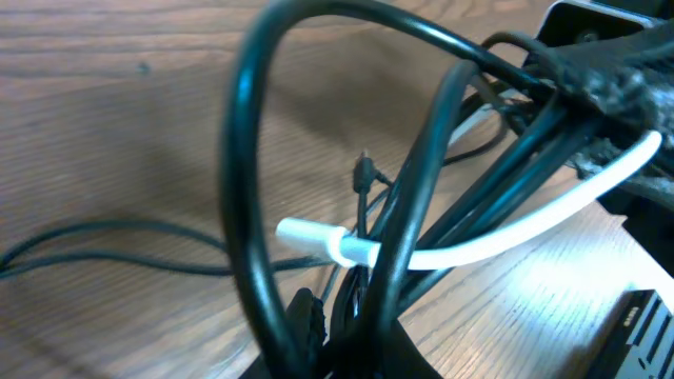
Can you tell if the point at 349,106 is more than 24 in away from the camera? no
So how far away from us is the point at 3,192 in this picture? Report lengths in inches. 7.1 in
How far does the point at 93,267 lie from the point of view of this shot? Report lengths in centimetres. 18.7 cm
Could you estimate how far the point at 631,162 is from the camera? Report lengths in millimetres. 92 mm
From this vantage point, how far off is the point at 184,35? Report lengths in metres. 0.257 m
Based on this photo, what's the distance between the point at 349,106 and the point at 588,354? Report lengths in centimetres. 33.4 cm
